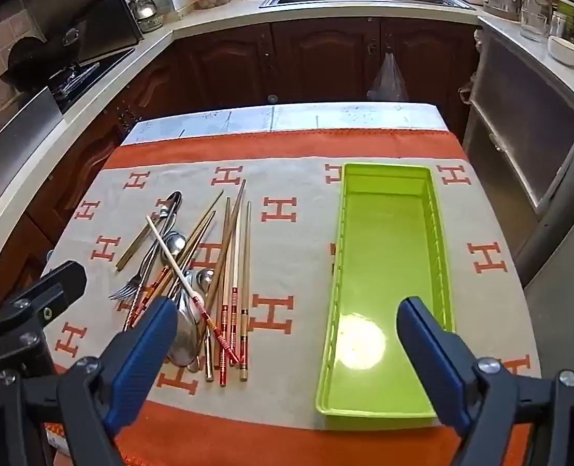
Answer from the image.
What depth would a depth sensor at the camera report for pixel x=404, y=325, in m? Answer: approx. 0.111m
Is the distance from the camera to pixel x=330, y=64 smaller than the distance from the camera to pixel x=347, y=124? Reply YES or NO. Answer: NO
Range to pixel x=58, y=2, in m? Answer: approx. 0.663m
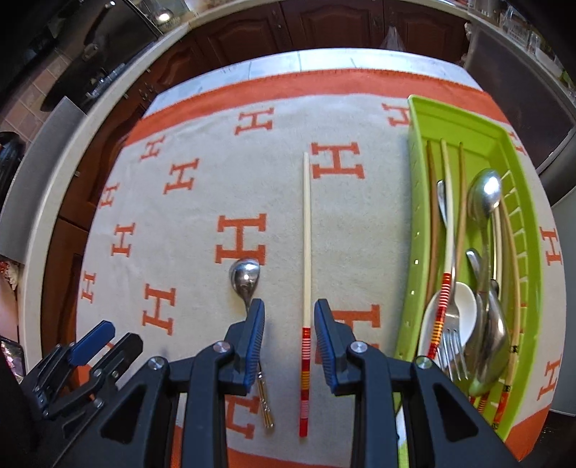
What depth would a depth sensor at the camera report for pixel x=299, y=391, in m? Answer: approx. 0.138m
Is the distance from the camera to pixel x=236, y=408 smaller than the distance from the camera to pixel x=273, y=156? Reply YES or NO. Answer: YES
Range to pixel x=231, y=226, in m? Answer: approx. 0.191m
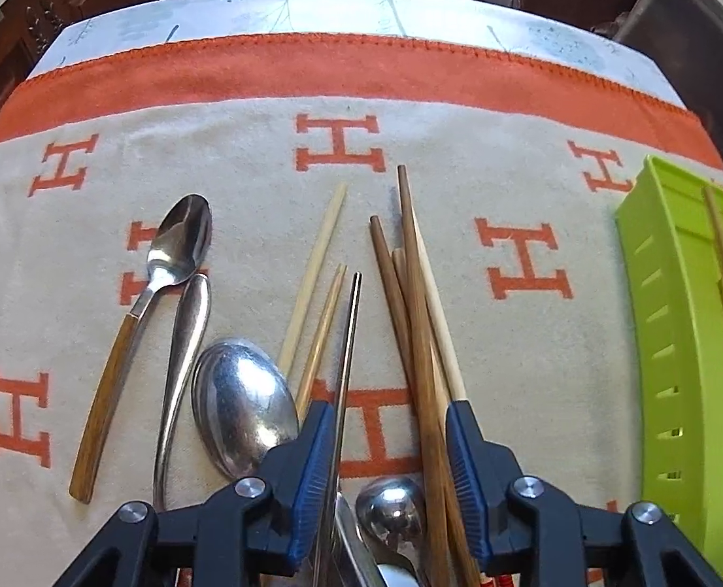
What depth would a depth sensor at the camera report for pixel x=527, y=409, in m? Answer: approx. 0.162m
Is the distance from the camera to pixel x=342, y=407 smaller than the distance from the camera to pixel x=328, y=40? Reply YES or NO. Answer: YES
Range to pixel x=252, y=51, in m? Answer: approx. 0.236m
